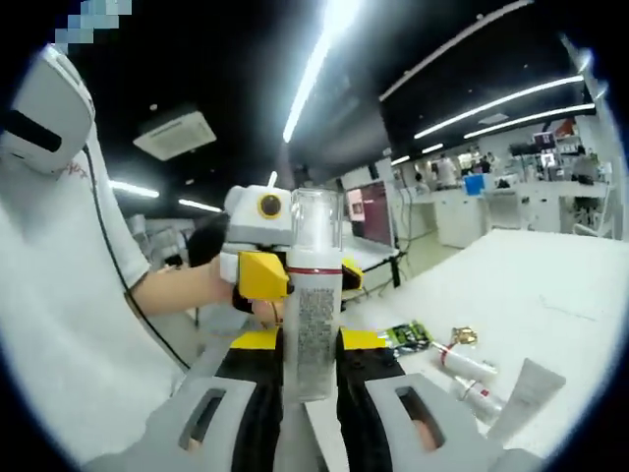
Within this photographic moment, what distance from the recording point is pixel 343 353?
3.21 inches

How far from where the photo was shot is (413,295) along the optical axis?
0.597 m

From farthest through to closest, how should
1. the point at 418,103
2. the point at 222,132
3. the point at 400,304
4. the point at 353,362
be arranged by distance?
the point at 418,103
the point at 222,132
the point at 400,304
the point at 353,362

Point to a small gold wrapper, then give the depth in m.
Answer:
(464, 335), 0.331 m

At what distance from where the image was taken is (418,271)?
2305 mm

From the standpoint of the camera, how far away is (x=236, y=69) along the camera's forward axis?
4.960ft

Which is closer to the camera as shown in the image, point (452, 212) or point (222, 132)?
point (452, 212)

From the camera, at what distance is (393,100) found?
3.086 metres

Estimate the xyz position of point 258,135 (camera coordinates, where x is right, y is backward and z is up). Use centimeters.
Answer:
(-87.3, -317.4, 173.1)

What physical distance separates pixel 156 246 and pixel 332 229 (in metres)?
5.898

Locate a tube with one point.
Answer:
(523, 393)

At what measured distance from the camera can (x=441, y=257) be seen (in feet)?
7.943

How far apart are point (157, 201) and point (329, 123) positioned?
538.7 cm

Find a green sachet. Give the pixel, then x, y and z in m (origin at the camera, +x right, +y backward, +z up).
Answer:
[408,337], at (0.230, -0.412, -0.237)

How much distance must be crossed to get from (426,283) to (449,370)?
15.89 inches

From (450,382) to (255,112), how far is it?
3.167 metres

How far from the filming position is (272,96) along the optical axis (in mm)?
2208

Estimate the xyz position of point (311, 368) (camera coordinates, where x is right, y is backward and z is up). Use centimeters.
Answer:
(0.0, -9.3, -6.8)

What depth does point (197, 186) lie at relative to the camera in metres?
4.646

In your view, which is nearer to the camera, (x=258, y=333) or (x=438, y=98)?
(x=258, y=333)
